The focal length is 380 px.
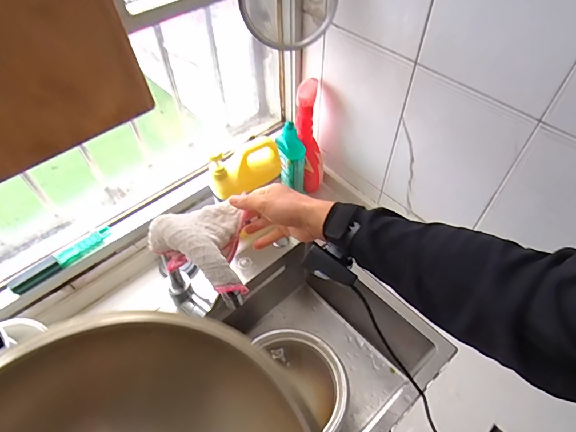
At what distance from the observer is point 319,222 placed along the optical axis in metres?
0.48

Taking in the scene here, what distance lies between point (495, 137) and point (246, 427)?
0.53 meters

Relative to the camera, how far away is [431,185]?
73.0 cm

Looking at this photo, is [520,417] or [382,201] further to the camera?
[382,201]

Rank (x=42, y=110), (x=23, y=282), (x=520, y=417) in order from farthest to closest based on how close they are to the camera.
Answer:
(x=23, y=282), (x=520, y=417), (x=42, y=110)

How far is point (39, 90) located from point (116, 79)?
0.310ft

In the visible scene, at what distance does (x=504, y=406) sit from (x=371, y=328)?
12.92 inches

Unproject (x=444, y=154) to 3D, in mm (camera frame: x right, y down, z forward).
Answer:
(277, -110, 672)

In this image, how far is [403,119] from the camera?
682mm

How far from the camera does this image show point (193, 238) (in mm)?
465

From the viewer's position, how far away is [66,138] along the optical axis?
52.1 centimetres

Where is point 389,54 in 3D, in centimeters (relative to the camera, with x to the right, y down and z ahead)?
(16.6, -26.6, 62.3)

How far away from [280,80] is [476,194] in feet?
1.58

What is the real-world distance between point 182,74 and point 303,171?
1.089 ft

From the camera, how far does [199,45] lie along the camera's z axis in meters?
0.78

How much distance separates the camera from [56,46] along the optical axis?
0.45 meters

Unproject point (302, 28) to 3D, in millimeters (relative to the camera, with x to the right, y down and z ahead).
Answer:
(27, -363, 734)

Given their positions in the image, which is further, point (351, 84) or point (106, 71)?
point (351, 84)

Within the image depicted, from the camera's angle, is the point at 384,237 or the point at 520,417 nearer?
the point at 384,237

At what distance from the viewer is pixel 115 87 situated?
527 mm

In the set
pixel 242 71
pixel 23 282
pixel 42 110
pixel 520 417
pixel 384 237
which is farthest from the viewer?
pixel 242 71

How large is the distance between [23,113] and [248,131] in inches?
22.91

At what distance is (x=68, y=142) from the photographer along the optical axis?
527mm
